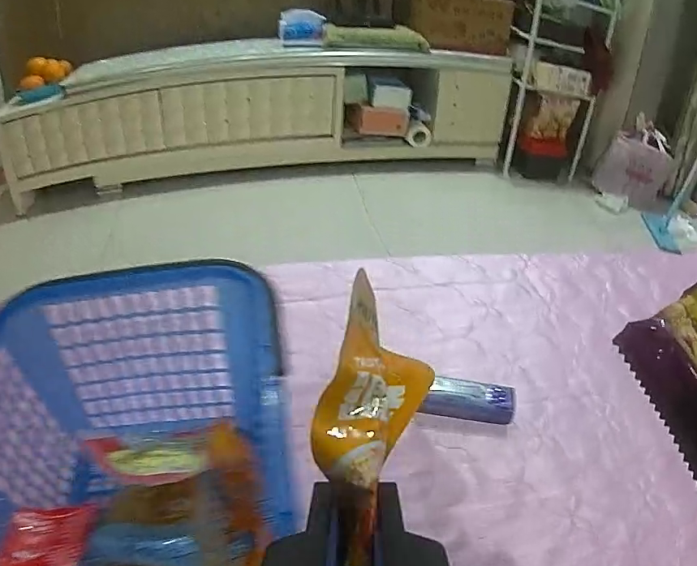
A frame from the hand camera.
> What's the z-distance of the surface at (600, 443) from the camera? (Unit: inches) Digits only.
13.5
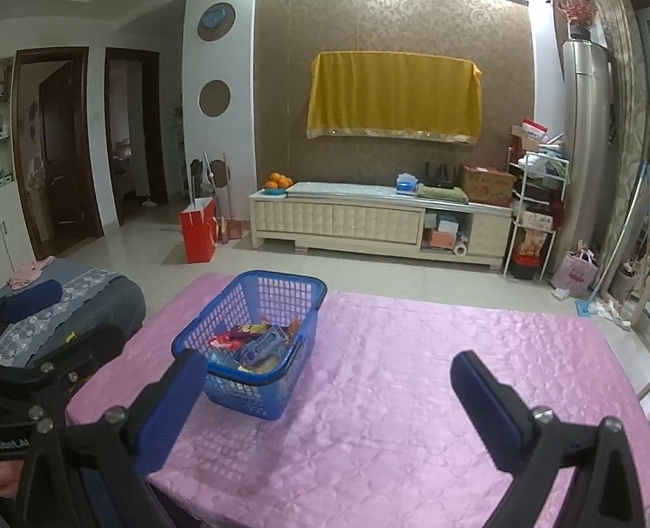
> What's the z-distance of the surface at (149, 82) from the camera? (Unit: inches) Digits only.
105.4
